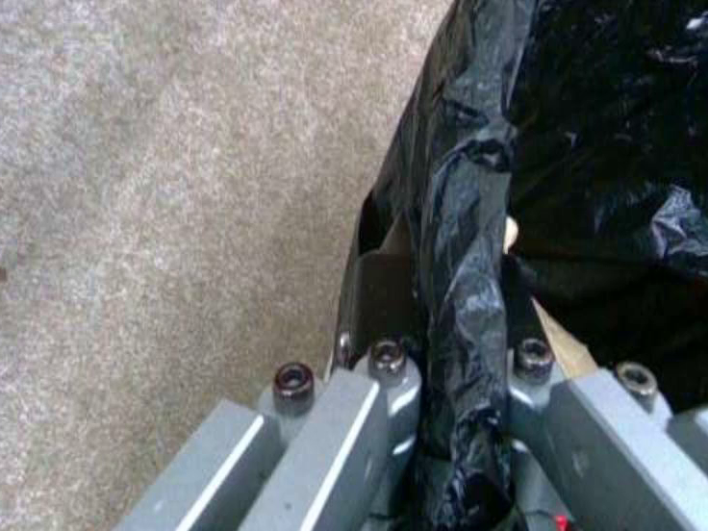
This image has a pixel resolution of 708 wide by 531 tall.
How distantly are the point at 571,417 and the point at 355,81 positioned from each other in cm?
34.1

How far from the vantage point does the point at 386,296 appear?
0.360ft

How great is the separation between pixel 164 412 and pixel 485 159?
0.244 metres

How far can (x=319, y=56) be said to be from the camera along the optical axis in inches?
14.92

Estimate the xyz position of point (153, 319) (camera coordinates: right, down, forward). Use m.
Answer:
(-0.120, 0.024, 0.291)

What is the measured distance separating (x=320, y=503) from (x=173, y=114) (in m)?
0.297

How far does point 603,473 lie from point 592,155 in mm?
162

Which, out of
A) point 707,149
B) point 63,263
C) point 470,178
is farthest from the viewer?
point 63,263

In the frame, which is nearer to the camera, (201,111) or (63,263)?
(63,263)

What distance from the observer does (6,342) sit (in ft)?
0.853

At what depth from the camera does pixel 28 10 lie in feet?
0.973

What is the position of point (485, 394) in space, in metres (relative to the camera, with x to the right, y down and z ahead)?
(0.025, 0.018, 0.087)

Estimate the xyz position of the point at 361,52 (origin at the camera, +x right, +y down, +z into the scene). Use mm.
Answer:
(6, -137, 398)

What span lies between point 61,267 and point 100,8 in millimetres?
133

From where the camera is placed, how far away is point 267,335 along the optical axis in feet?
1.040

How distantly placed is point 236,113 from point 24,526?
0.709ft

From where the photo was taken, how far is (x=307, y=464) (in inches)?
2.82

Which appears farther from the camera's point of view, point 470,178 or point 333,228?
point 333,228

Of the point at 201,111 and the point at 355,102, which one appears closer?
the point at 201,111

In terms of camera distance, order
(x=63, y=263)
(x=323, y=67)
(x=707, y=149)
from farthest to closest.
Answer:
(x=323, y=67) > (x=63, y=263) > (x=707, y=149)

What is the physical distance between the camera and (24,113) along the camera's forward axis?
0.933 ft

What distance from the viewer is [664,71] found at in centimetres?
17.5

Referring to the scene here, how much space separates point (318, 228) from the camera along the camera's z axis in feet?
1.142
